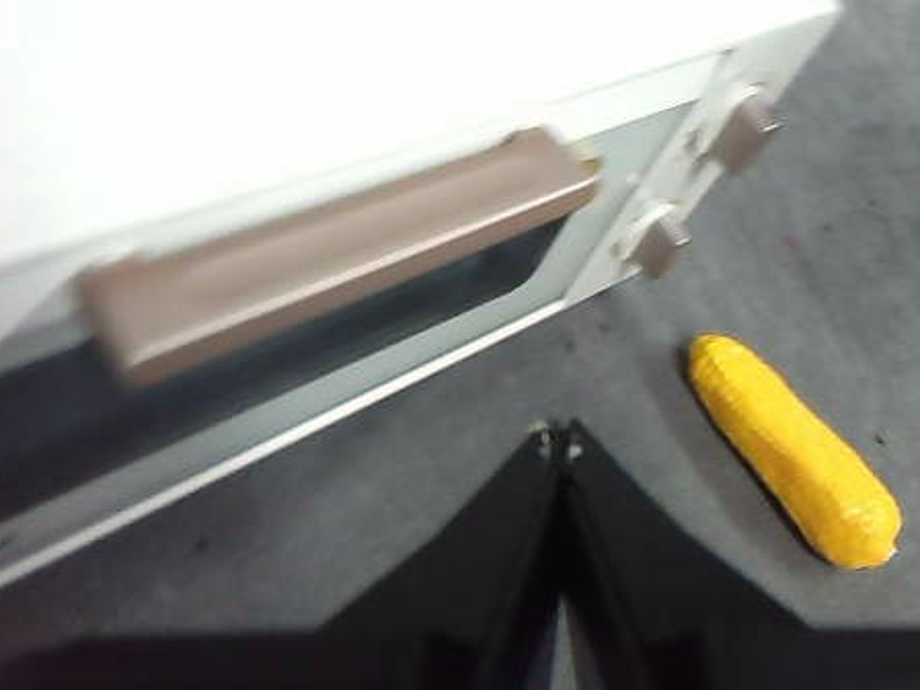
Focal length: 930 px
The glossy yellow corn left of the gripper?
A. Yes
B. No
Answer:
B.
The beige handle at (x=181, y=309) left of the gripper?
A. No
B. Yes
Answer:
B.
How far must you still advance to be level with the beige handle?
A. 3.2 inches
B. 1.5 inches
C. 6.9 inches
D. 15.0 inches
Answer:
A.
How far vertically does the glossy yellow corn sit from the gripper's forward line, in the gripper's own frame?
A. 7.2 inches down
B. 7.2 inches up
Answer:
A.
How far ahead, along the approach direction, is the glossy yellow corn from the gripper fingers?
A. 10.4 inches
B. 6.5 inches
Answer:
A.
